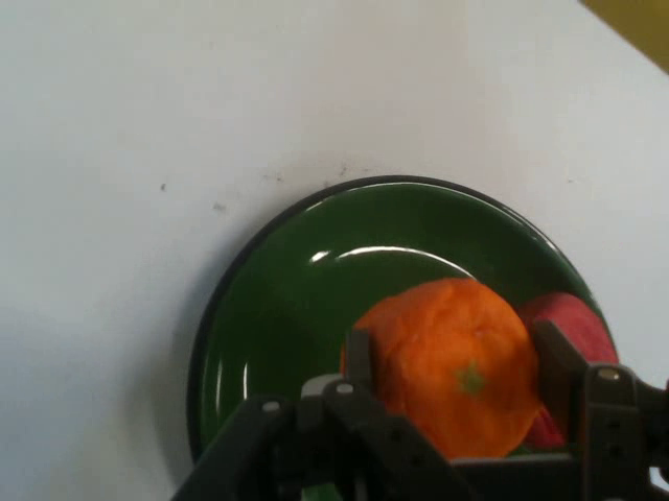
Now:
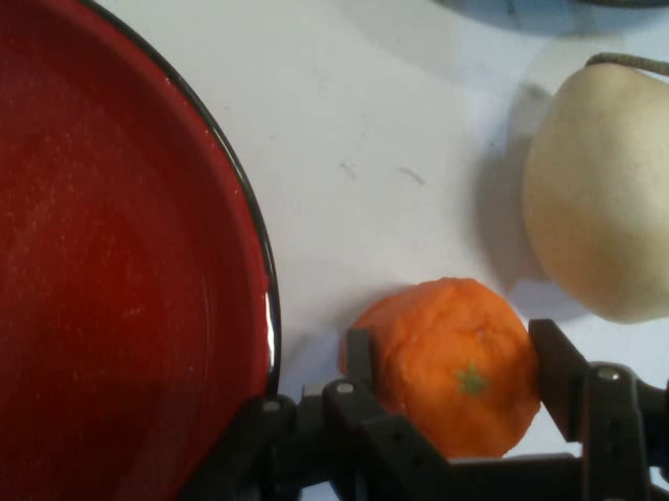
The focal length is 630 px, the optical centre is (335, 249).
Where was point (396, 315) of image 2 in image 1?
moved
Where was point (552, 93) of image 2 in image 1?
out of view
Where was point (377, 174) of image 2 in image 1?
out of view
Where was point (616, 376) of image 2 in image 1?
on the gripper
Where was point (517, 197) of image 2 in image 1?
out of view
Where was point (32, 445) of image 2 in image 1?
out of view
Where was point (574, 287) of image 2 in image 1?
out of view
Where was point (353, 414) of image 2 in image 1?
on the gripper
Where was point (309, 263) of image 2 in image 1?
out of view
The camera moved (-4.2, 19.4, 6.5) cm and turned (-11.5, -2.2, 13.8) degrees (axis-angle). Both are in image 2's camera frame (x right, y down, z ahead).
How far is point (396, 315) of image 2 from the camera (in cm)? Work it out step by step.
Match in image 1: it moved, so can't triangulate
Depth by eye ≈ 17.6 cm
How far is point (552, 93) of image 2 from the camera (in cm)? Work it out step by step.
Match in image 1: out of view, so can't triangulate
Depth by eye ≈ 26.0 cm
